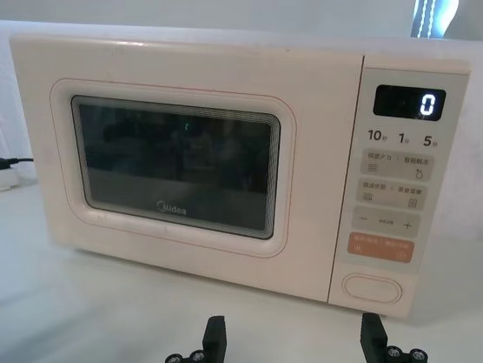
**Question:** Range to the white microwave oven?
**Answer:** 0.311 meters

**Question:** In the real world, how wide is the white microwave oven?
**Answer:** 0.236 meters

